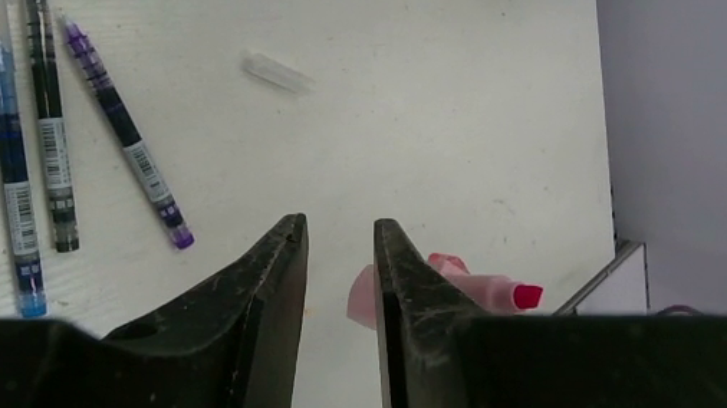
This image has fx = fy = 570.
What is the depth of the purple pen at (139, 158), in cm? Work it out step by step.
Real span ≈ 11.9 cm
Edges: (65, 16), (186, 247)
Apparent span = √((186 − 65)² + (247 − 16)²) = 261 px
Distance from the camera = focal length × real span / apparent span = 570 × 11.9 / 261 = 26.0 cm
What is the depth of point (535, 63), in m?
0.527
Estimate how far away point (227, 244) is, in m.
0.306
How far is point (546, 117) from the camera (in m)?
0.547
